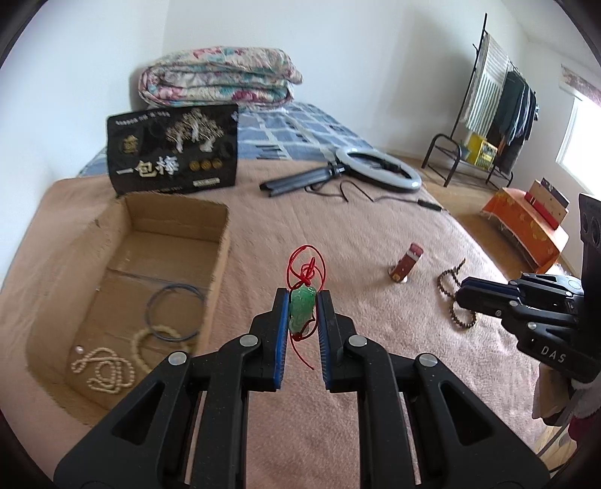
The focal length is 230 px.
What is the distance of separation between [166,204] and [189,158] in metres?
0.12

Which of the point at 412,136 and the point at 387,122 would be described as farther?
the point at 412,136

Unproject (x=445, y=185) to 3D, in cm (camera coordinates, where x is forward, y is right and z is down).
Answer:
(158.8, 116.9, -42.0)

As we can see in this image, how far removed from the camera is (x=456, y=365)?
208mm

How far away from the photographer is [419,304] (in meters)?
0.28

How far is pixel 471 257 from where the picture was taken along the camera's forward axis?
37.8 cm

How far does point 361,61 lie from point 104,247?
1779mm

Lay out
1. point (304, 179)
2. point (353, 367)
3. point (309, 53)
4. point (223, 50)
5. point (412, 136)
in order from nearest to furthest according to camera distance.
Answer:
1. point (353, 367)
2. point (304, 179)
3. point (223, 50)
4. point (309, 53)
5. point (412, 136)

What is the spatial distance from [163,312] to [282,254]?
0.17 metres

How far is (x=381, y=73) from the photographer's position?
4.437ft

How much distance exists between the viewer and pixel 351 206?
425 millimetres

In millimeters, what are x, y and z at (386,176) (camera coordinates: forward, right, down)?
(499, 196, -139)

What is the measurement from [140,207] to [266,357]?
11.27 inches

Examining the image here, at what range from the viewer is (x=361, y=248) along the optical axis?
342 millimetres

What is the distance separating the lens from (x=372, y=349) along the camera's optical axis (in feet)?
0.24

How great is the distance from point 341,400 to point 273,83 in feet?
3.59

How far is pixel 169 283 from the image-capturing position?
0.23 meters

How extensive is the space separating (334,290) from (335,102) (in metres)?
1.60

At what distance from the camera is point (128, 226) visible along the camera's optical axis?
10.21 inches

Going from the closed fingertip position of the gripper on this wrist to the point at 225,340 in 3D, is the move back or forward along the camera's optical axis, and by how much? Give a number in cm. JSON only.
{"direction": "forward", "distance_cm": 7.1}

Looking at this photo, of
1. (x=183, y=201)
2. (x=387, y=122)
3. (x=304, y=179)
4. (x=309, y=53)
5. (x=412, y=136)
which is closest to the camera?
(x=183, y=201)

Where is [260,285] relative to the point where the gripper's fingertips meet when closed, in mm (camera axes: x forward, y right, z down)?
(129, -47, 20)

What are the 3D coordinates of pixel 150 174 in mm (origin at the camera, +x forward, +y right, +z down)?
(310, -247, -103)

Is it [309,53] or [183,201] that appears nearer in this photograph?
[183,201]

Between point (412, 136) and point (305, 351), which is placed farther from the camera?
point (412, 136)

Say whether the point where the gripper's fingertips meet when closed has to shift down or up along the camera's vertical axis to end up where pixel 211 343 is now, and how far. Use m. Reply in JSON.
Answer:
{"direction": "down", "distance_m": 0.067}

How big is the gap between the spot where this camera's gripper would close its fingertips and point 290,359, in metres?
0.11
